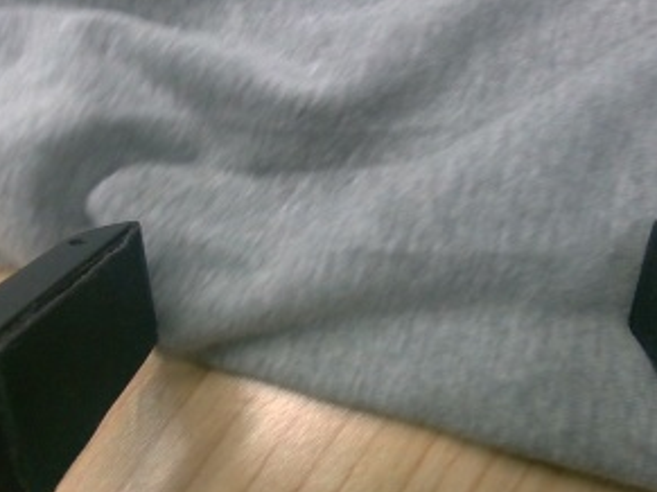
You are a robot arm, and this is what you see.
Determine whether the spot at x=62, y=213 is positioned at a distance of less than 0.069 metres from the camera. Write 1 for yes and 0 for no. -> 0
Give the depth of the spot at x=86, y=195 relative to the camera. [metres] -> 0.118
is the spot at x=375, y=341 further away than 0.055 metres from cam
Write 1 for yes and 0 for no. -> 1
What's the camera's distance to the spot at x=375, y=287, in metres? -> 0.095
From this vantage point, how far off is the spot at x=132, y=201, in metres? -> 0.111
Depth reading at the spot at x=132, y=211, in metres? -> 0.109
The spot at x=353, y=77 is how far from the spot at x=62, y=213, in metres? -> 0.073
Between the spot at x=375, y=287 and the spot at x=375, y=341, what's the distance, in metres? -> 0.011
